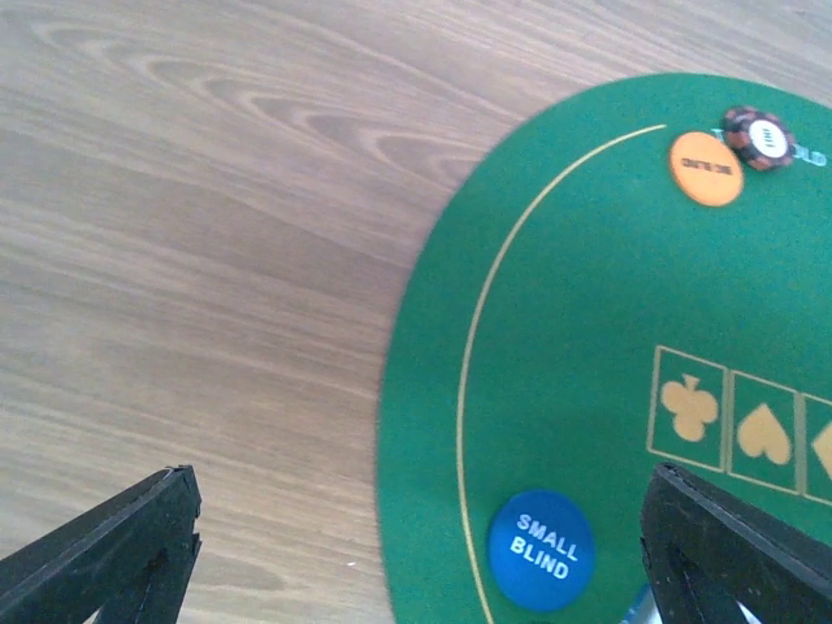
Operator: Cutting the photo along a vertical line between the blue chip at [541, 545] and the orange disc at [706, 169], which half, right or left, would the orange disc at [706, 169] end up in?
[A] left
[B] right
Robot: [B] right
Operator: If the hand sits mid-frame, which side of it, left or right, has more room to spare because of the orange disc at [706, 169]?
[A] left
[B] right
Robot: [A] left
